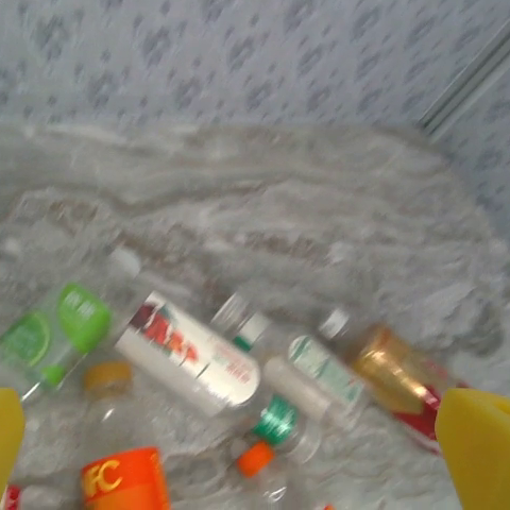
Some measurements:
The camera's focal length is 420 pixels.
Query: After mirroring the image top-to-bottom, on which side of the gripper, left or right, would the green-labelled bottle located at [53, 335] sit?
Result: Left.
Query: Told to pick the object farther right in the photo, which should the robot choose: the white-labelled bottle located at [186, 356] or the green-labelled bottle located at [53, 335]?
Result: The white-labelled bottle.
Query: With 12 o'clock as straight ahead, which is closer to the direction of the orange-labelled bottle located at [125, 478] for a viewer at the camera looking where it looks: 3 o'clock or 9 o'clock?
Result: 9 o'clock.
